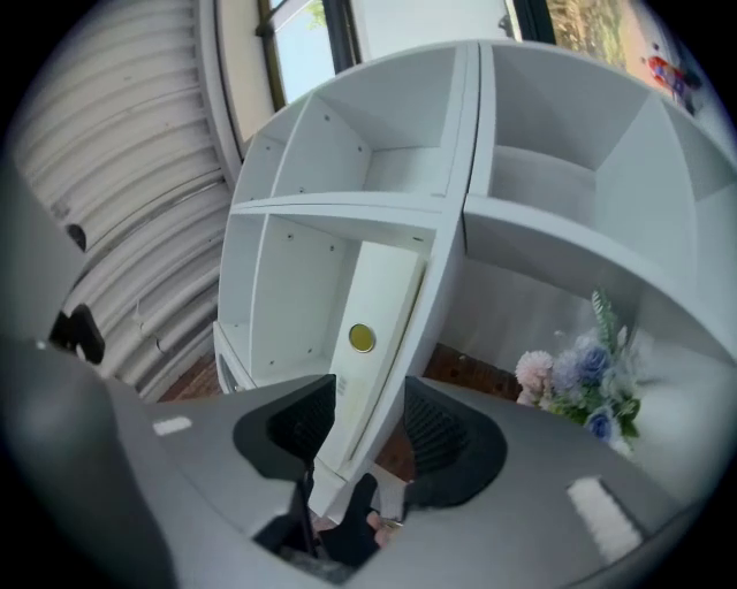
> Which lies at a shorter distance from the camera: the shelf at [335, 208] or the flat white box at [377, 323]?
Between the shelf at [335, 208] and the flat white box at [377, 323], the one closer to the camera is the flat white box.
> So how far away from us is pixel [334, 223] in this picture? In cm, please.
The camera sees pixel [334, 223] at a depth of 24.6 centimeters.
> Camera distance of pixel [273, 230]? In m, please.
Pixel [273, 230] lies at roughly 0.295 meters from the camera.
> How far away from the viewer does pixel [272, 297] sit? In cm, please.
From the viewpoint of this photo, pixel [272, 297] is 33.8 centimeters away.
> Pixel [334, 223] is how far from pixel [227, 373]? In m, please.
The distance from pixel [227, 373] to pixel [334, 223] is 0.633 meters.
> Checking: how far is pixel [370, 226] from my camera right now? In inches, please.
The depth of pixel [370, 226] is 8.0 inches.
